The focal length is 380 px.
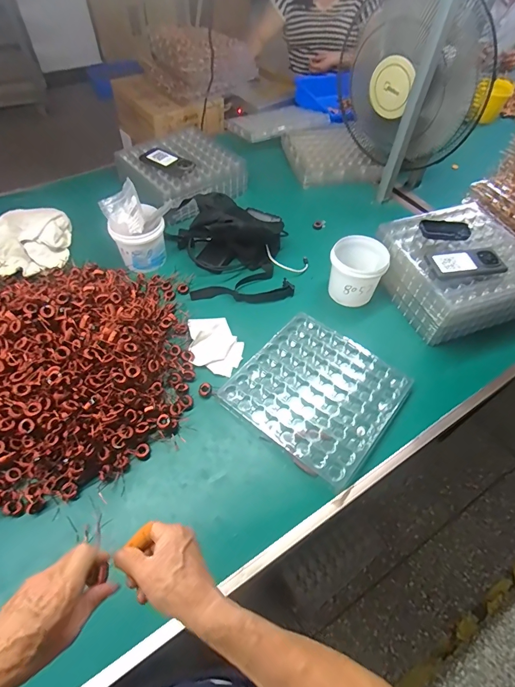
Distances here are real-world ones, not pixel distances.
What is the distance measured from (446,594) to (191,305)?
116.6cm

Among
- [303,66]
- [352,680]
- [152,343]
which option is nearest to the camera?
[352,680]

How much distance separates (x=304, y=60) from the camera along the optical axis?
1.72m

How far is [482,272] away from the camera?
810 mm

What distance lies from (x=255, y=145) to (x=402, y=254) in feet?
2.20

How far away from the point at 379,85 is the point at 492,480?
137.3cm

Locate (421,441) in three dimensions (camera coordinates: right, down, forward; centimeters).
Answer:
(30.8, 18.4, 70.3)

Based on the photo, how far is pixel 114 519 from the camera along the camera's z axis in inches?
23.76

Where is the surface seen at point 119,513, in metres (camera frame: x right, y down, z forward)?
(-0.224, 0.276, 0.609)

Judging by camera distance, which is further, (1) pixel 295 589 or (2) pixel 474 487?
(2) pixel 474 487

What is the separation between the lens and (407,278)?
84.6cm

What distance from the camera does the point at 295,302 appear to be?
894 millimetres

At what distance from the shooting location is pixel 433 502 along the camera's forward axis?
4.325 ft

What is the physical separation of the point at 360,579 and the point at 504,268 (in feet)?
3.25

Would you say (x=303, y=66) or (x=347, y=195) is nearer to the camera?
(x=347, y=195)

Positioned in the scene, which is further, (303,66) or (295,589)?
(303,66)

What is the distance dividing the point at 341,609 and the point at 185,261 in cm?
111.1

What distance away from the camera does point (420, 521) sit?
1274mm

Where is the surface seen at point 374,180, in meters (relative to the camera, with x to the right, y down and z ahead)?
(0.365, -0.507, 1.170)

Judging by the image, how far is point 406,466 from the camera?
138.4cm

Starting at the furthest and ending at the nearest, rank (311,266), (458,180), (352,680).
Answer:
(458,180), (311,266), (352,680)

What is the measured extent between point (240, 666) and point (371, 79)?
1262 millimetres

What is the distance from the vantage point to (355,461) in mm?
656
